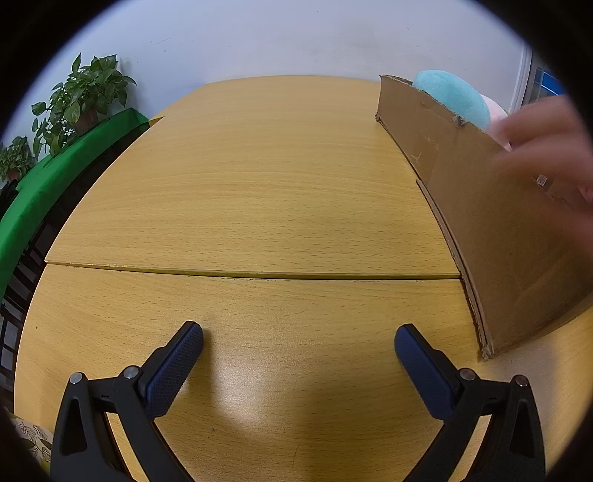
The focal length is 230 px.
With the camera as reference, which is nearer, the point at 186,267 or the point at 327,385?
the point at 327,385

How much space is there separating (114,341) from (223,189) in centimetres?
15.4

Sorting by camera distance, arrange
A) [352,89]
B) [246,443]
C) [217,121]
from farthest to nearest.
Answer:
[352,89], [217,121], [246,443]

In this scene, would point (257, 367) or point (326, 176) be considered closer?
point (257, 367)

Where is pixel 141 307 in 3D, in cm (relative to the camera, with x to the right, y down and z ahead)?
(-10.4, 3.5, 12.5)

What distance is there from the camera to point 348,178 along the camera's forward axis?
200 millimetres

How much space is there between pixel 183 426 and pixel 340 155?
10.48 inches

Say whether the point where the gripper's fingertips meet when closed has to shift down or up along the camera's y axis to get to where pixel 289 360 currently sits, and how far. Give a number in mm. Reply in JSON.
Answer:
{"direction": "down", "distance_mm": 20}

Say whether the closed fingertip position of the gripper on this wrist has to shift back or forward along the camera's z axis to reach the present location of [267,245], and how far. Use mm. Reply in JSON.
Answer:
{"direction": "forward", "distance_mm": 23}

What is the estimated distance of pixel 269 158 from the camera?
222 millimetres

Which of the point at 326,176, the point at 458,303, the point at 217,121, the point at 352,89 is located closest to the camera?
the point at 458,303

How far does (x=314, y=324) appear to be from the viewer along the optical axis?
0.122 metres

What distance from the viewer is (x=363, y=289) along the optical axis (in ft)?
0.441

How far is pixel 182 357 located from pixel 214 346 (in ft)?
0.097

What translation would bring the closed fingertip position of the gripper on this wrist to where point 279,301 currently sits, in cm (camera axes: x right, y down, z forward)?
(-1.0, -0.8, 0.0)

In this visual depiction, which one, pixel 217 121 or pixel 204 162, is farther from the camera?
pixel 217 121

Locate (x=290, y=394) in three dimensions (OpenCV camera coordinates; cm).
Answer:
(-0.3, 6.9, 9.9)

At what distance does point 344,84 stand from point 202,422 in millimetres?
719

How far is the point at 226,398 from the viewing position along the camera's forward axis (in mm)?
96

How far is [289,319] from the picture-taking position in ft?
0.408

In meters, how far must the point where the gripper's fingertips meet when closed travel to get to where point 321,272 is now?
0.031

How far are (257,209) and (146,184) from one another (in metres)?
0.145

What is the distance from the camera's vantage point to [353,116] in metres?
0.310

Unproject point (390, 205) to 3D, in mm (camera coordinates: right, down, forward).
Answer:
(80, -43, 179)

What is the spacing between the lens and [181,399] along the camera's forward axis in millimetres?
94

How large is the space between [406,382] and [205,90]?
763mm

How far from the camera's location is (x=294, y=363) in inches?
4.31
